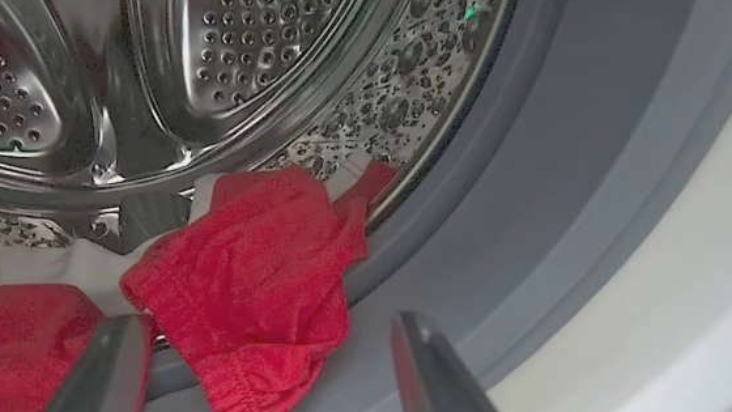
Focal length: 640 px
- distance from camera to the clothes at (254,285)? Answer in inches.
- Approximately 8.2 in.
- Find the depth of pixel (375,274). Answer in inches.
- Approximately 8.3 in.
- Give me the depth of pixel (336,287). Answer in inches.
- Approximately 8.2 in.
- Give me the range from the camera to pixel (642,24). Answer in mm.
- Approximately 148 mm.
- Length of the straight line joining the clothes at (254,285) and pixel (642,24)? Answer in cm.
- Approximately 13.1 cm.
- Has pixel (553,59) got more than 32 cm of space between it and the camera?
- No.
